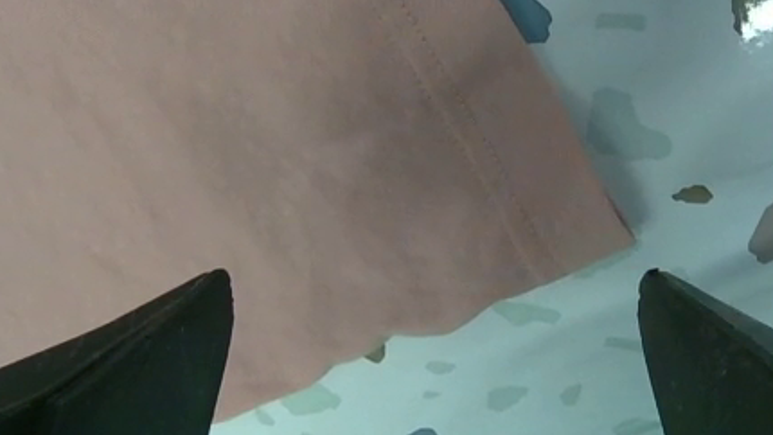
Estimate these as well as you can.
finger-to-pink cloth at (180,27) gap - 8.9 centimetres.
